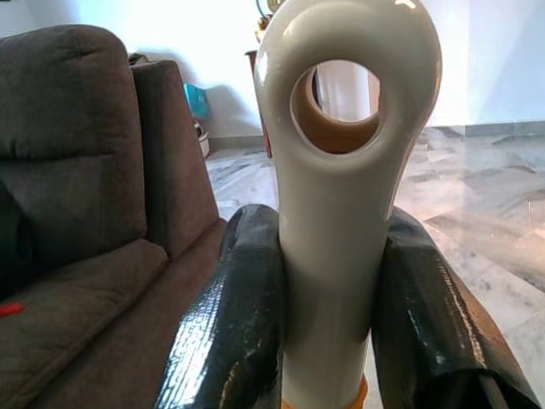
viewer distance to the surface at <539, 274>: 132.8 centimetres
camera depth of the surface at <121, 114>: 81.8 centimetres
depth to the surface at <75, 44>: 78.9 centimetres
the surface at <44, 205> depth: 82.4 centimetres
more distant: the surface at <34, 91> or the surface at <409, 273>: the surface at <34, 91>
